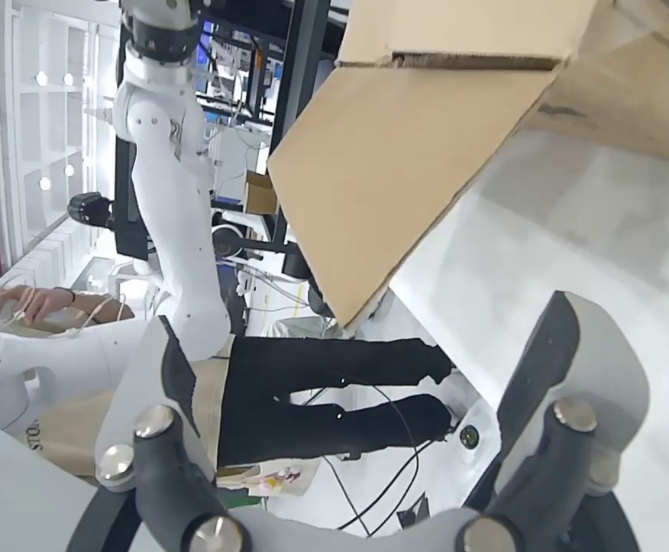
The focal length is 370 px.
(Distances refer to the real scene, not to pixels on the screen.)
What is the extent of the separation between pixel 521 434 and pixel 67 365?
60.7 cm

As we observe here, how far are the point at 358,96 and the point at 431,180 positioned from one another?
154mm

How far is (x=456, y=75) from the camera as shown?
0.175 meters

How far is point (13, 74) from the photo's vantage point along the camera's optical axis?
3.971 m

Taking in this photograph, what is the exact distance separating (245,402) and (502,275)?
29.64 inches

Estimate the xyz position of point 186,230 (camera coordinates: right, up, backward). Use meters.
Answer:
(-0.203, 0.058, -0.528)

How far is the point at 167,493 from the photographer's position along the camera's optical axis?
0.220ft

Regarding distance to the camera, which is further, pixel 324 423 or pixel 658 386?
pixel 324 423

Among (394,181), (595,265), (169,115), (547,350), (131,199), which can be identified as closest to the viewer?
(547,350)

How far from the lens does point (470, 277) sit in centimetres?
39.3

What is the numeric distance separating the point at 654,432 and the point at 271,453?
88.1 cm

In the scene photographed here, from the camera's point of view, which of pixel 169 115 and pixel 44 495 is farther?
pixel 169 115

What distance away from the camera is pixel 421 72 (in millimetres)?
210

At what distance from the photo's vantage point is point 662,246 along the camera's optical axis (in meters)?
0.212

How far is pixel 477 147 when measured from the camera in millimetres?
138

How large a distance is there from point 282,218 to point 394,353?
0.544 metres

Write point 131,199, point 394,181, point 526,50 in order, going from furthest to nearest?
point 131,199, point 394,181, point 526,50

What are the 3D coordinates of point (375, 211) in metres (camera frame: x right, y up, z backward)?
(0.019, 0.029, -0.177)

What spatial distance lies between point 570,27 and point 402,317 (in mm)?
1615

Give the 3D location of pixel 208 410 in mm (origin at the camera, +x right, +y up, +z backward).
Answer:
(-288, -314, -871)

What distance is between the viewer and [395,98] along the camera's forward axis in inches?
8.67

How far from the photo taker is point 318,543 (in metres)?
0.059

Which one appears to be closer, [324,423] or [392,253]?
[392,253]
